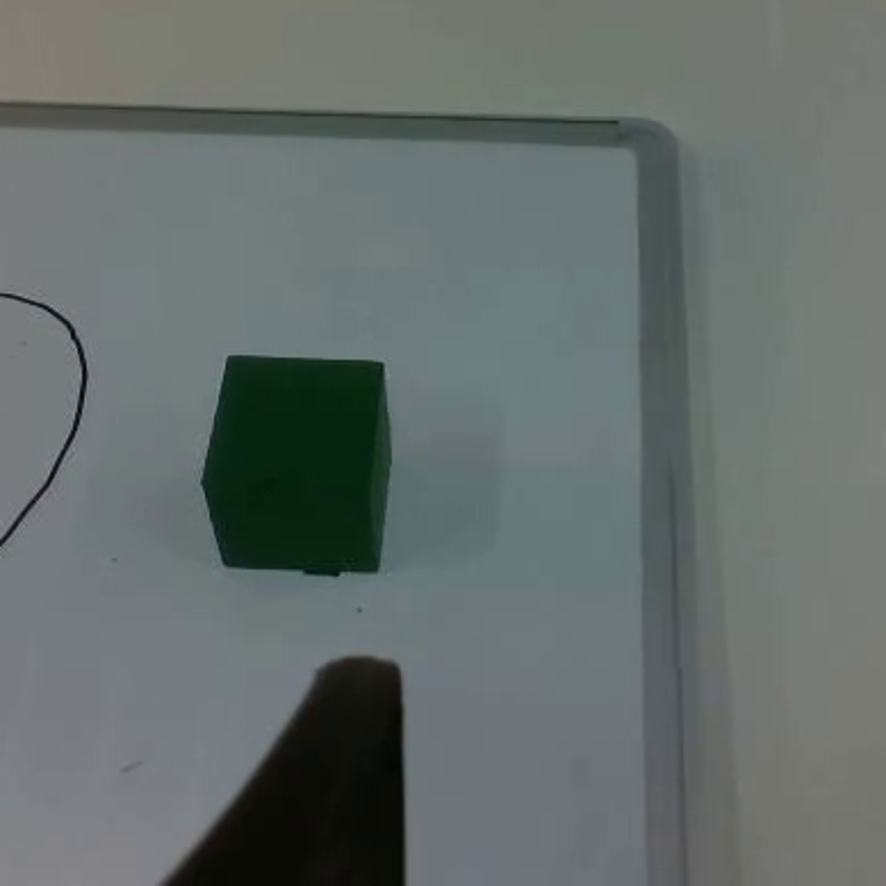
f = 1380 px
the green cube at pixel (299, 463) grip opening (inches): 2
